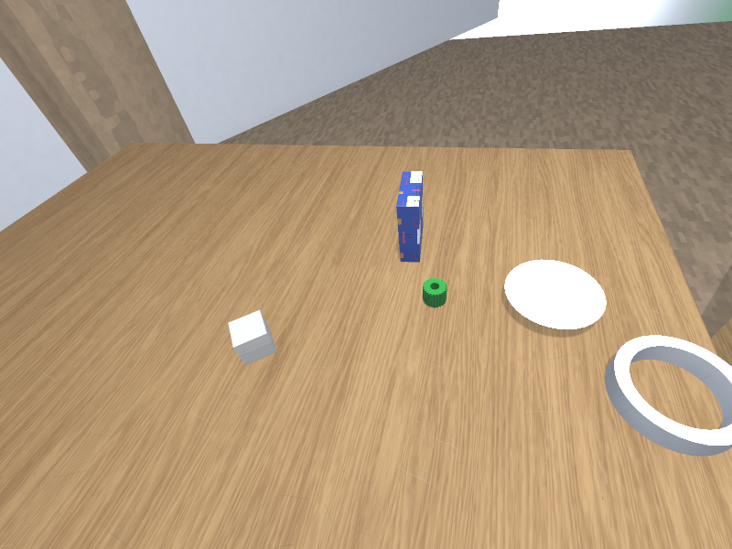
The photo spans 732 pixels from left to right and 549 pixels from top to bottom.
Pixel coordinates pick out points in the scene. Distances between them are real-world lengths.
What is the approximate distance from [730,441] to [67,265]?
823 millimetres

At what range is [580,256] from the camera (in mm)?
449

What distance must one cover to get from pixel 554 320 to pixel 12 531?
0.544 metres

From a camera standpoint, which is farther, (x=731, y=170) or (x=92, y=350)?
(x=731, y=170)

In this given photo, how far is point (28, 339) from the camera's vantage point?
46.7 centimetres

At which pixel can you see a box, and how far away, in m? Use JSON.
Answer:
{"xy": [410, 216], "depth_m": 0.424}

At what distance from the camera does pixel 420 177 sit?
1.489ft

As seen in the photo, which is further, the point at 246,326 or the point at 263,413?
the point at 246,326

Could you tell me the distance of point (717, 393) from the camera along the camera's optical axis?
0.313 metres

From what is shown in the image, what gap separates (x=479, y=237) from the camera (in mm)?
497

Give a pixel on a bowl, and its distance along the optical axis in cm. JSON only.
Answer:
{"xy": [554, 295], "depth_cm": 40.8}

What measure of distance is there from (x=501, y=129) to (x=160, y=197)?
7.460ft

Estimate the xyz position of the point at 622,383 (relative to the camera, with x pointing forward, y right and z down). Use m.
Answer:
(0.309, 0.223, 0.095)

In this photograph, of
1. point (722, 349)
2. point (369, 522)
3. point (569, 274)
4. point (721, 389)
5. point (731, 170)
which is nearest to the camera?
point (369, 522)

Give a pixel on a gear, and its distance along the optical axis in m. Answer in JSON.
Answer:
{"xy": [435, 292], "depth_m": 0.407}

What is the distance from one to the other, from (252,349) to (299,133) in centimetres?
264.0

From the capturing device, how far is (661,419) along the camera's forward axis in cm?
28.6

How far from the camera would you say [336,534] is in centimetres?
28.0

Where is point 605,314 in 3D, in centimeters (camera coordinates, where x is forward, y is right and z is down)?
(38.7, 26.0, 4.3)

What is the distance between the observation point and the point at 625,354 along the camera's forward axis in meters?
0.327
